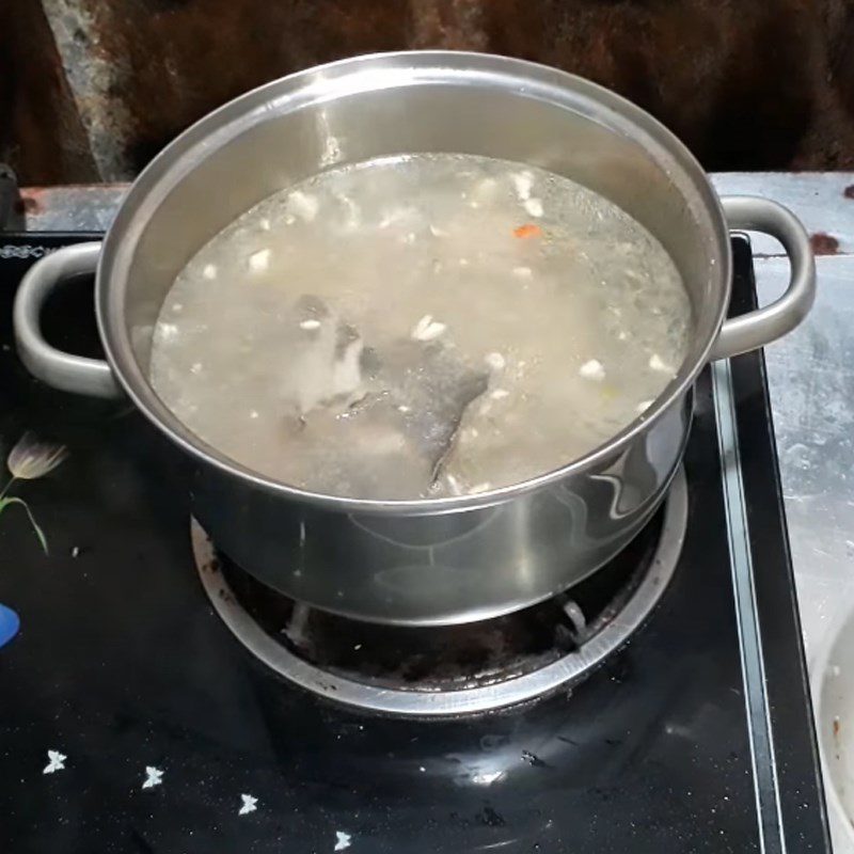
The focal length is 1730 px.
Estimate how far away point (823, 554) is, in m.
0.782
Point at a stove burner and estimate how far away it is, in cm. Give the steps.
Pixel: (453, 651)
Edges: (252, 651), (658, 600)
Span in pixels = sqrt((658 - 252)**2 + (651 - 600)**2) = 409 px
Actual span ~ 17.7 cm
Depth = focal length * actual span / span in pixels = 1730 * 17.7 / 409 = 74.9 cm
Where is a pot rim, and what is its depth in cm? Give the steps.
Pixel: (326, 89)
Edges: (99, 281), (723, 212)
Span in pixels = sqrt((723 - 99)**2 + (281 - 212)**2) = 628 px
Actual span ~ 26.5 cm
Depth = focal length * actual span / span in pixels = 1730 * 26.5 / 628 = 73.0 cm
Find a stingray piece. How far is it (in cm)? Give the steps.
Pixel: (429, 394)
Edges: (415, 341), (437, 477)
Span in pixels = sqrt((437 - 415)**2 + (477 - 341)**2) = 138 px
Actual span ~ 5.9 cm
Depth = focal length * actual span / span in pixels = 1730 * 5.9 / 138 = 74.0 cm
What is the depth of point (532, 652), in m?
0.746
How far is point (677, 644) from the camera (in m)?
0.745
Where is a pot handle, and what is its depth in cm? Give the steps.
Pixel: (797, 281)
Edges: (763, 345), (776, 204)
Span in pixels = sqrt((776 - 763)**2 + (345 - 204)**2) = 142 px
Actual span ~ 5.6 cm
Depth = focal length * actual span / span in pixels = 1730 * 5.6 / 142 = 68.2 cm
